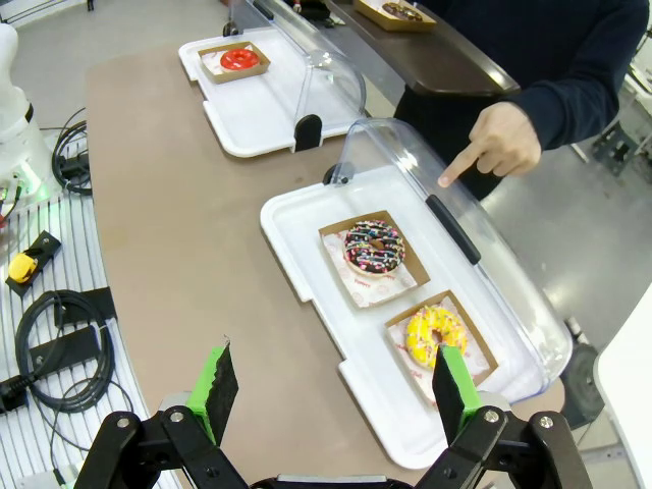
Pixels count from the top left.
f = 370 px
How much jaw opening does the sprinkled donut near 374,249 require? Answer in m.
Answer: Maybe 0.092 m.
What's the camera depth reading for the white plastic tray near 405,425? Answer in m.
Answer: Depth: 0.452 m.
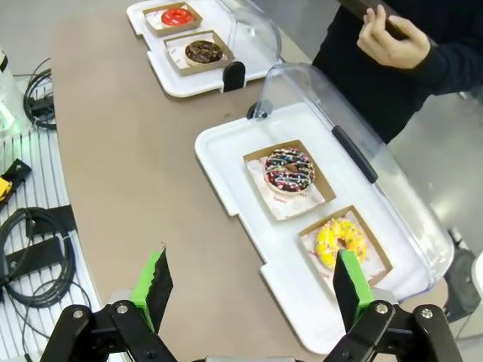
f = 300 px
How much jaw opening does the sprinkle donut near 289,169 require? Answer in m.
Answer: Maybe 0.092 m.
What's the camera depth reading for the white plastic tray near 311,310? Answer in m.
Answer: Depth: 0.453 m.
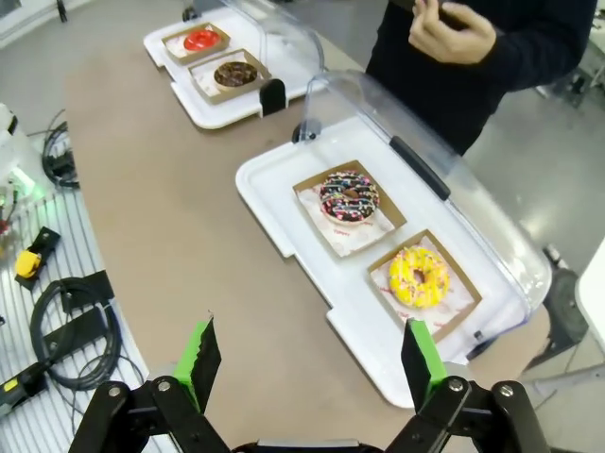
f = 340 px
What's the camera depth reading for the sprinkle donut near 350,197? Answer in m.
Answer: Depth: 0.527 m.
